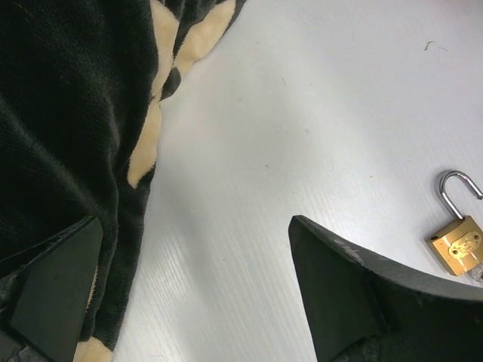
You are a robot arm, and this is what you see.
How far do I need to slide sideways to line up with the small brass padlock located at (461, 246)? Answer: right by 20.1 centimeters
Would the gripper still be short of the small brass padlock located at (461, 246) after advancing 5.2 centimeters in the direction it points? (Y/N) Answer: N
